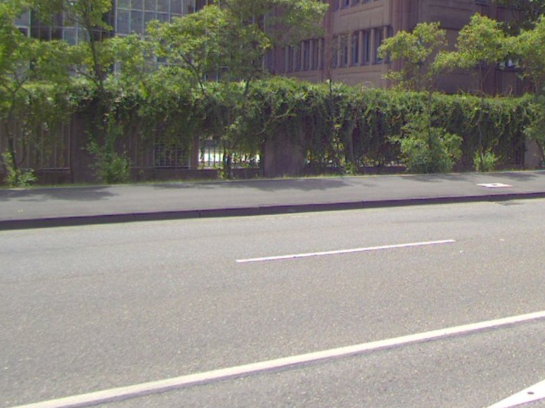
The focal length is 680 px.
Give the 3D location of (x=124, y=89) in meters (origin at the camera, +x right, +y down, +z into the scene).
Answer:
(-3.39, -2.59, 16.32)

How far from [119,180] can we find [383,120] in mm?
8059

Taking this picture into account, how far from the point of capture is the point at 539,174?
16.1 m

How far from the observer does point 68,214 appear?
33.5 feet

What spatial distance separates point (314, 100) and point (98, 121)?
541 centimetres

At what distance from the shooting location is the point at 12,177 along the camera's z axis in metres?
14.1

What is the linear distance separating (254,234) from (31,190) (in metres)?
4.91

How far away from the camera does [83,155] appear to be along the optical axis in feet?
53.6

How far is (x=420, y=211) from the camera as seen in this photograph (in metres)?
11.2

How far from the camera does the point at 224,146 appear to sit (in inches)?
618

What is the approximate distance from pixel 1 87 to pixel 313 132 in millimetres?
7435

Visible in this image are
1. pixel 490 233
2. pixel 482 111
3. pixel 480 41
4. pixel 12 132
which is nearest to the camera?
pixel 490 233

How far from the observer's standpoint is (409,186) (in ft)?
44.0

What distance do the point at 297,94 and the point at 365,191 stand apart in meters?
5.73

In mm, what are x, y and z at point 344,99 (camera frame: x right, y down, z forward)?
(1980, -2747, 18467)

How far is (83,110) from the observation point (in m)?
16.1

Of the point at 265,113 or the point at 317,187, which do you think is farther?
the point at 265,113

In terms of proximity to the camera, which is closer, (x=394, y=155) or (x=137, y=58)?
(x=137, y=58)

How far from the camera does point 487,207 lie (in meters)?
11.8

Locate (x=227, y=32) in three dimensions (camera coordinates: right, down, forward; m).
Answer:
(-0.99, -3.72, 15.37)

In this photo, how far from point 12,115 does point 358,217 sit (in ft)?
30.9

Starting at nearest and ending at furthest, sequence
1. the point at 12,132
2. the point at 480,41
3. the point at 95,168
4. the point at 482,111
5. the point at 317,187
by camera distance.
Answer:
the point at 317,187, the point at 95,168, the point at 12,132, the point at 480,41, the point at 482,111

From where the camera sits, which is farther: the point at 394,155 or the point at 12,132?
the point at 394,155
